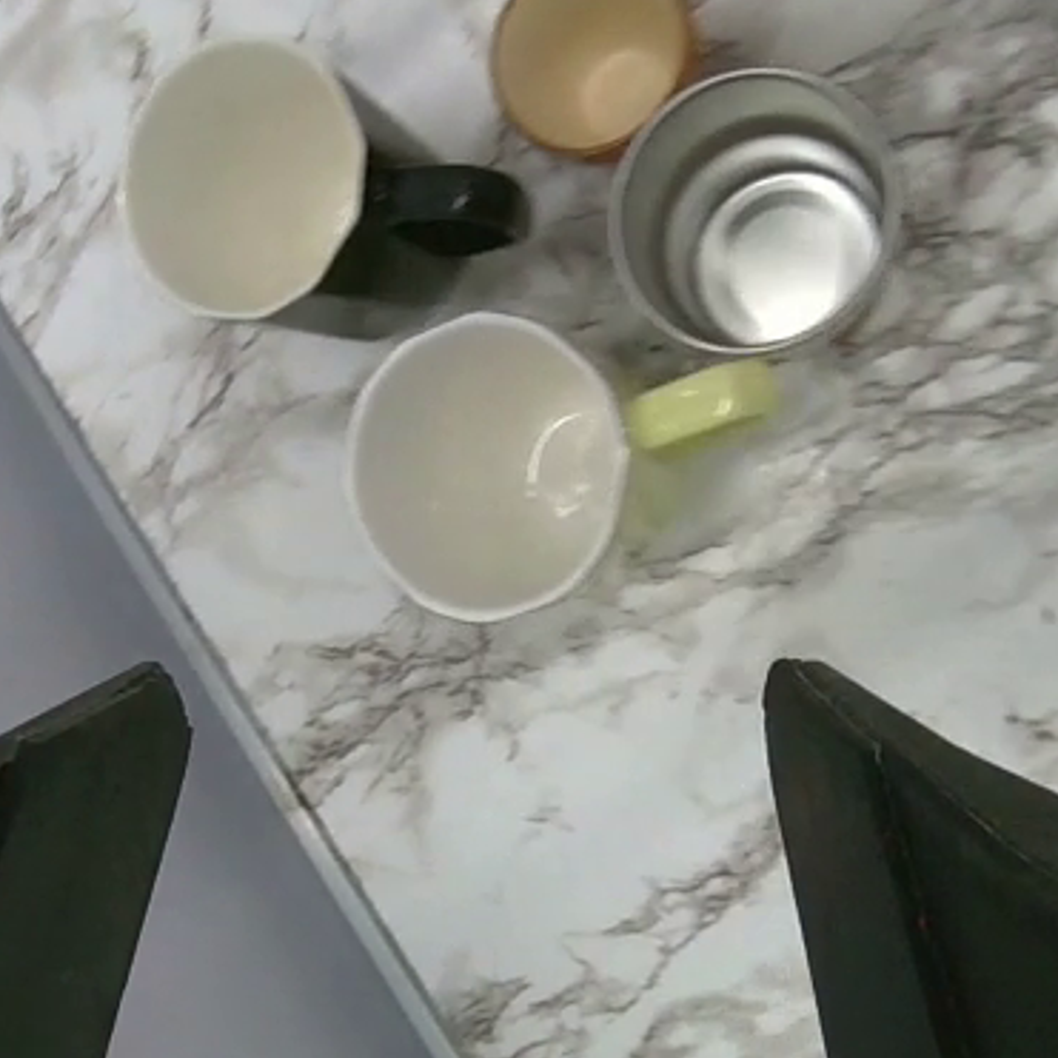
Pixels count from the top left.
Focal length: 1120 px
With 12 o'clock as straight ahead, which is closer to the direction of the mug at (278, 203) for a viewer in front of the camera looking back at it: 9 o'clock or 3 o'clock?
3 o'clock
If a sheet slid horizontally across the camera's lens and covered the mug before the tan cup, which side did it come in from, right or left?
left
